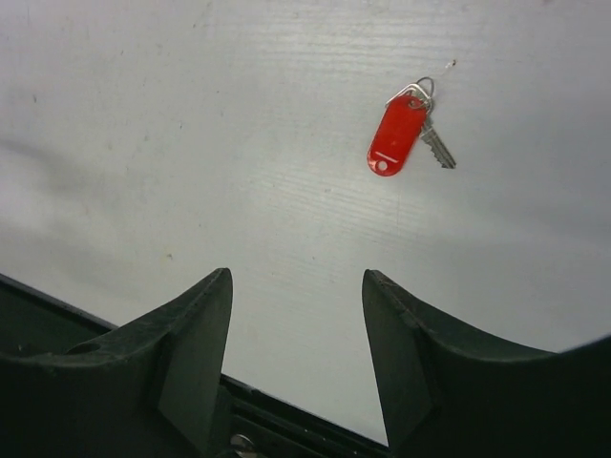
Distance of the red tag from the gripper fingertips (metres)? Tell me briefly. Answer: It's 0.12 m.
